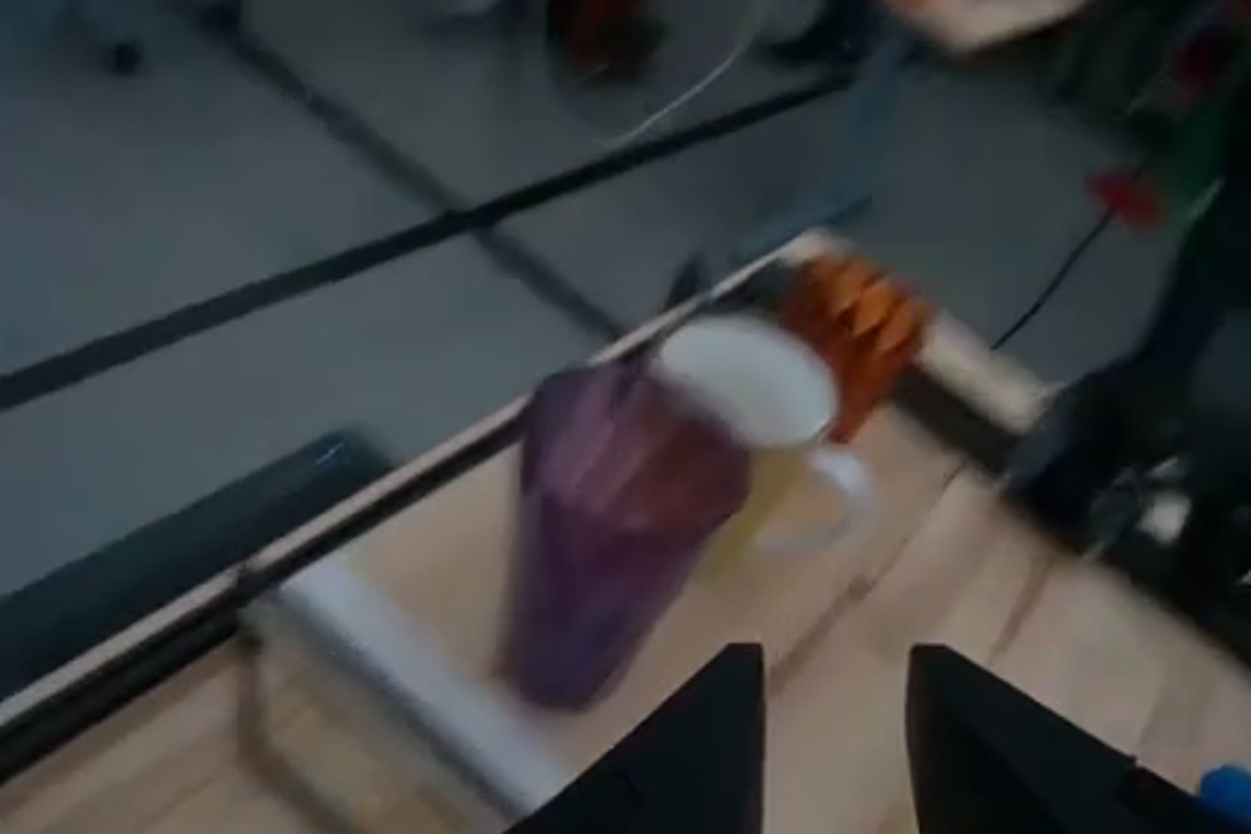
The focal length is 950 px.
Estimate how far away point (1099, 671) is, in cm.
81.0
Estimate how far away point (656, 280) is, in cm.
237.1
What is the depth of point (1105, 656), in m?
0.82
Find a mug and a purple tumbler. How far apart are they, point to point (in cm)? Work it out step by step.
Mug: pixel (732, 359), depth ~ 47.4 cm
Purple tumbler: pixel (632, 462), depth ~ 36.3 cm
Gap across the image ~ 6.9 cm
Depth gap = 47.4 - 36.3 = 11.1 cm
Straight-line distance = sqrt(gap across the image**2 + depth gap**2) = sqrt(6.9**2 + 11.1**2) = 13.1 cm
